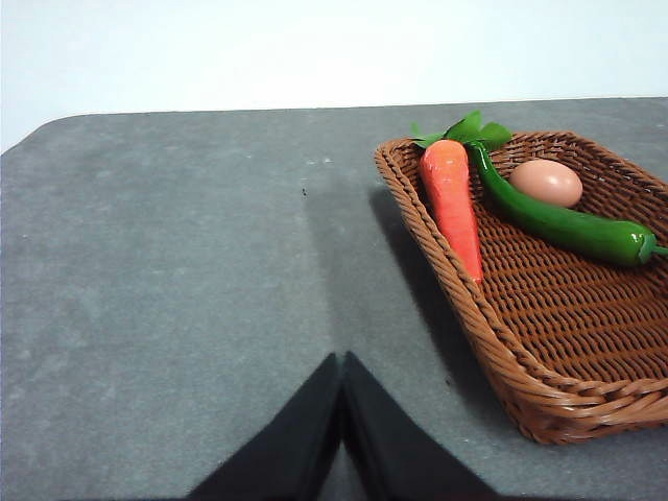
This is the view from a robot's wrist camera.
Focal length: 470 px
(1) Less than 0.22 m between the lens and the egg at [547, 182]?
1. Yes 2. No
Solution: 2
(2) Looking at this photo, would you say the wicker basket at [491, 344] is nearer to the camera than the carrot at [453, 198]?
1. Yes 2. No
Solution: 1
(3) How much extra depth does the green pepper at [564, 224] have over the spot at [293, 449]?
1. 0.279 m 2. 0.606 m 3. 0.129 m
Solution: 1
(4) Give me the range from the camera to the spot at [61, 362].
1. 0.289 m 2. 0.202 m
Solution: 1
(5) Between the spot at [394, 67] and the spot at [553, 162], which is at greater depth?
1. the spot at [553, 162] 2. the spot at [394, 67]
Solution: 2
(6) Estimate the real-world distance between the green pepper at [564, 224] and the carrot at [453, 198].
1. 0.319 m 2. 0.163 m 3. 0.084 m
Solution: 3
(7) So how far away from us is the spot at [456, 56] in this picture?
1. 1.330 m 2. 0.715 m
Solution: 2
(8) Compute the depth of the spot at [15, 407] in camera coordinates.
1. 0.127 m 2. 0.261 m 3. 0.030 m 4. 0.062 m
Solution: 2
